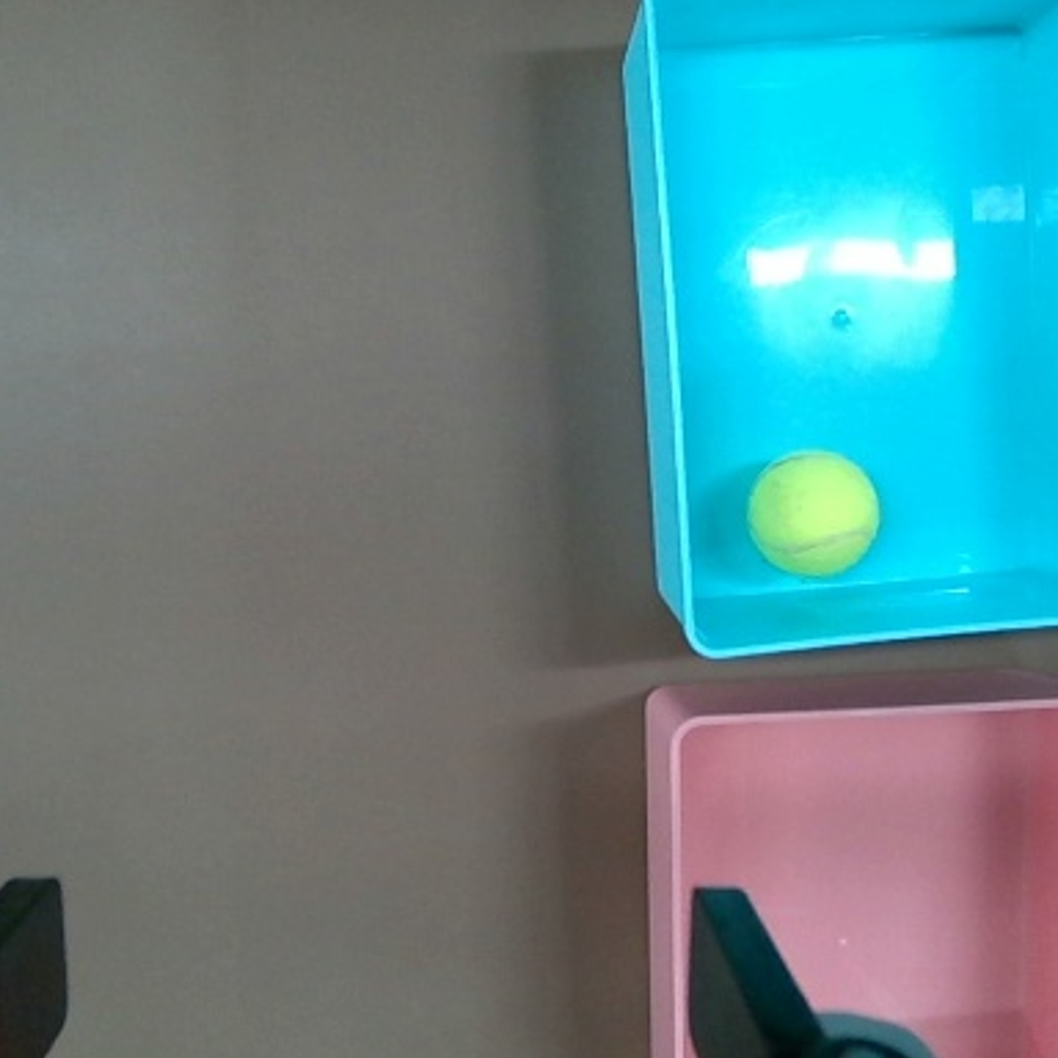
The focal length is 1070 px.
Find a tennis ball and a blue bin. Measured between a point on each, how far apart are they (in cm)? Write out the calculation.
Tennis ball: pixel (814, 502), depth ~ 53.9 cm
Blue bin: pixel (905, 139), depth ~ 58.1 cm
Offset across the image ~ 21.1 cm
Depth offset = 58.1 - 53.9 = 4.2 cm
Distance = sqrt(offset across the image**2 + depth offset**2) = sqrt(21.1**2 + 4.2**2) = 21.5 cm
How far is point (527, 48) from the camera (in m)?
0.569
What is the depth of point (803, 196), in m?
0.582
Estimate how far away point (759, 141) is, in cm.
57.9
